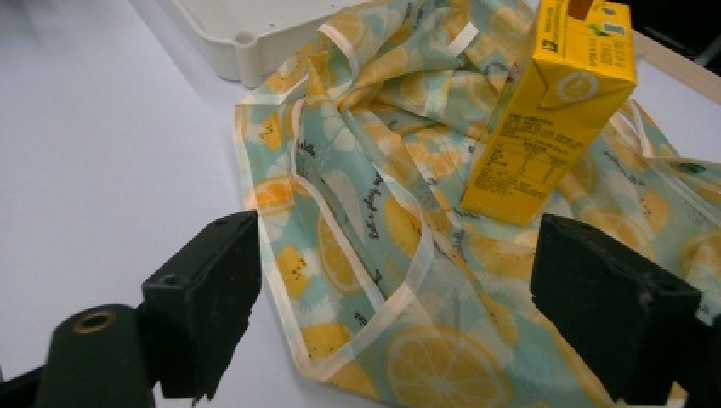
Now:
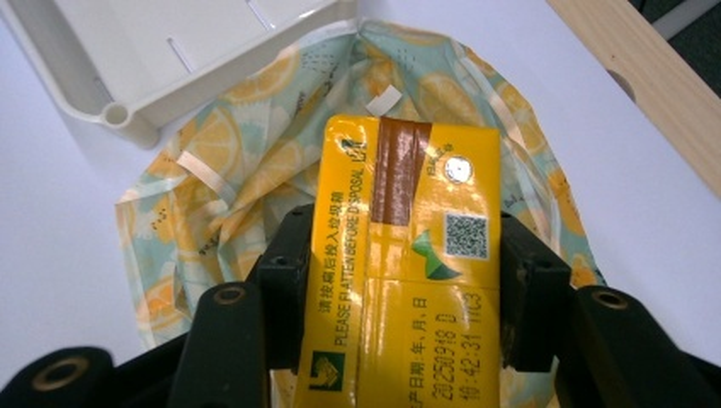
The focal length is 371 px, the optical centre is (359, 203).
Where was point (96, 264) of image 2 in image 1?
[202, 170]
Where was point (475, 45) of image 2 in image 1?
hidden
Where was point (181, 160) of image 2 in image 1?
[321, 28]
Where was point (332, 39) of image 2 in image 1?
out of view
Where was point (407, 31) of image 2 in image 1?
out of view
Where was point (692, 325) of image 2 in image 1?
out of view
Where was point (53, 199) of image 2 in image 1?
[165, 123]
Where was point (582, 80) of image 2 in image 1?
hidden
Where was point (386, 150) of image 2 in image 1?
out of view
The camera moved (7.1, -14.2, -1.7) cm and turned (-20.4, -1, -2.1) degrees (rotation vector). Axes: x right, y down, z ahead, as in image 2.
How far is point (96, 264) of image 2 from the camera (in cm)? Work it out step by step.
Match in image 1: (202, 170)
Lens distortion: small
Without the rotation = (202, 170) rotated by (20.4, 1, 2.1) degrees = (198, 20)
Parallax in y = 20 - 264 = -244 px
Pixels from centre = 20 - 203 = -183 px
Depth = (focal length · move down - pixels from centre · move ahead) / parallax = (371 · (-14.2) - (-183) · (-1.7)) / (-244) = (-5268.2 - 311.1) / (-244) = -5579.3 / (-244) = 22.9 cm
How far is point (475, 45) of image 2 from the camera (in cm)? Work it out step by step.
Match in image 1: hidden, so can't triangulate
Depth ≈ 28.7 cm
